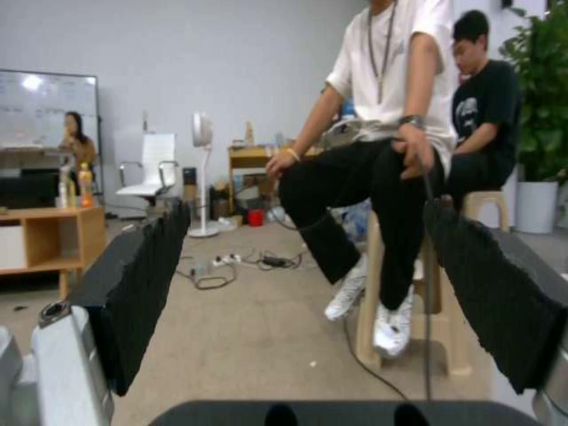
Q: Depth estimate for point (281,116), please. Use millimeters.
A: 4530 millimeters
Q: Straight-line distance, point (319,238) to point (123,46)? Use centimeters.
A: 432.2 centimeters
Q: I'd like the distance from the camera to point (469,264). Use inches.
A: 3.8 inches
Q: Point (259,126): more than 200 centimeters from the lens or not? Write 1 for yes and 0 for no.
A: 1
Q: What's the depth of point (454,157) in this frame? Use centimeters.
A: 168.7 centimeters
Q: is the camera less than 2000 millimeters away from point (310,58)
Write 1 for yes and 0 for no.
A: 0
